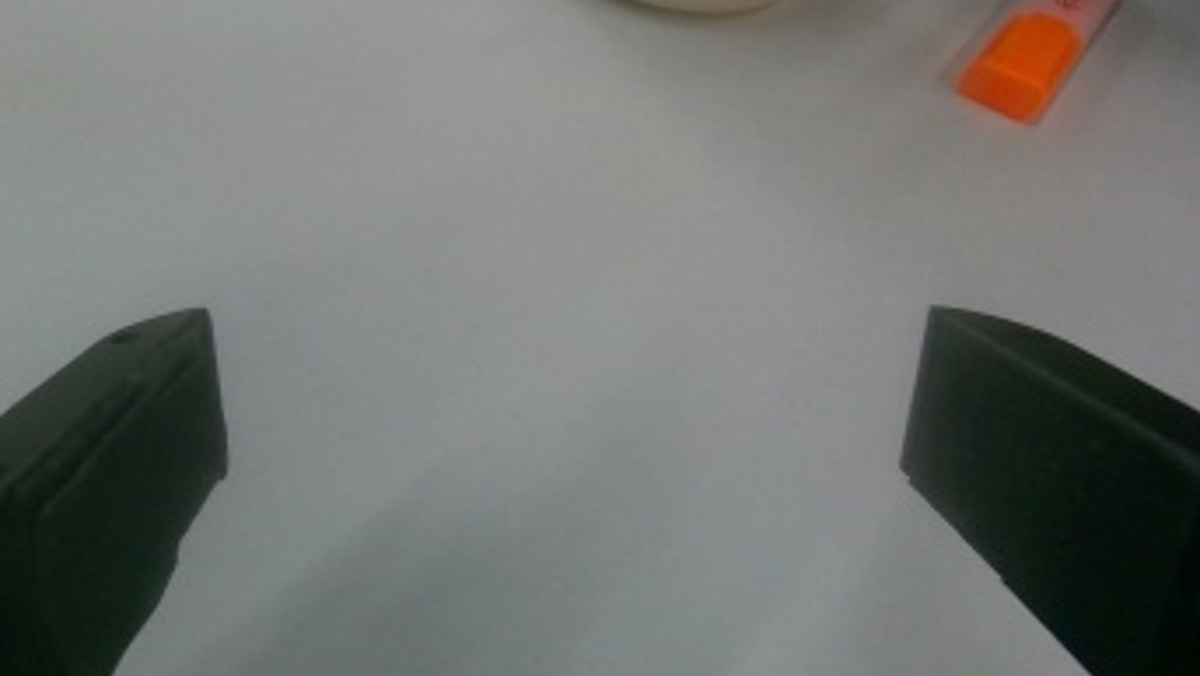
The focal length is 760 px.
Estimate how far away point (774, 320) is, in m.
0.174
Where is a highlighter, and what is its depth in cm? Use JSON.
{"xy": [1012, 78], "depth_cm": 22.4}
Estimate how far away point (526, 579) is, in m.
0.133
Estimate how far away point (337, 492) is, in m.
0.140
